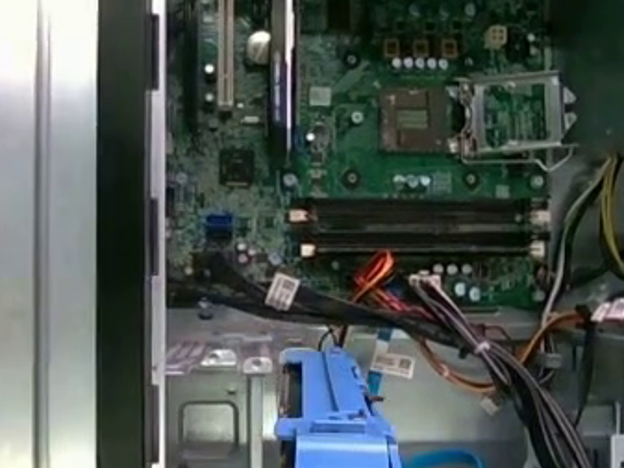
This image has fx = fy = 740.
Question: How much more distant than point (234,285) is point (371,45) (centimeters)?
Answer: 6.3

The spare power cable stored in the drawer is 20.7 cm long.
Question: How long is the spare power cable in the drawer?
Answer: 20.7 cm

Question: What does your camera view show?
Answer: It shows the inside of an open desktop computer, with a green motherboard, loose cables and a blue plastic carrier.

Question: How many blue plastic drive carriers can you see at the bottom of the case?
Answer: There is one blue plastic carrier.

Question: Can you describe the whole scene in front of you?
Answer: I'm looking into an open computer case with a green motherboard at the top, where the CPU socket's metal frame is swung open. Bundles of black, orange and other coloured cables run across the lower part of the case. A blue plastic carrier sits near the bottom, and a pale metal panel with a black edge fills the left side.

